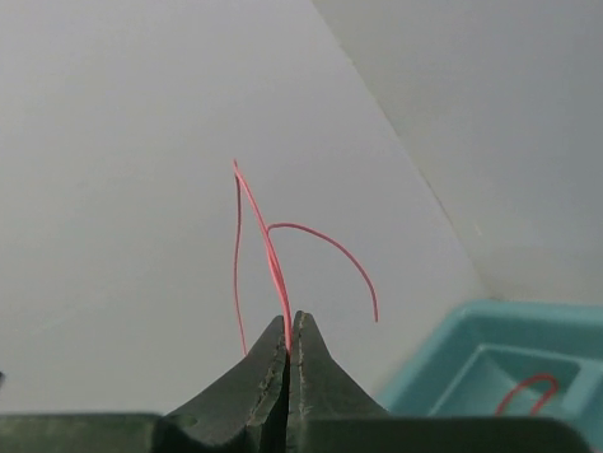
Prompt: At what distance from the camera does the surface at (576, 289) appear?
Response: 0.482 meters

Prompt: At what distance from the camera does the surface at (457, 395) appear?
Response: 0.452 meters

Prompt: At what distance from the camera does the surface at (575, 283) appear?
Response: 0.478 meters

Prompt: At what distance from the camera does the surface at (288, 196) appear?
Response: 0.538 meters

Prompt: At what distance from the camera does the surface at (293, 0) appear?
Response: 0.525 meters

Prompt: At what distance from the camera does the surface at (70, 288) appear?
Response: 0.468 meters

